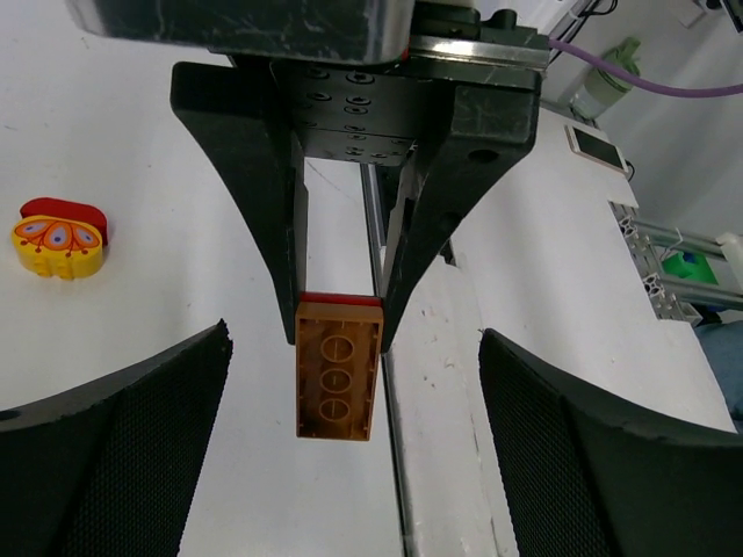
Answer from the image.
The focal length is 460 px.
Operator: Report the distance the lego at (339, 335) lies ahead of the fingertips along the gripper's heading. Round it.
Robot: 1 centimeter.
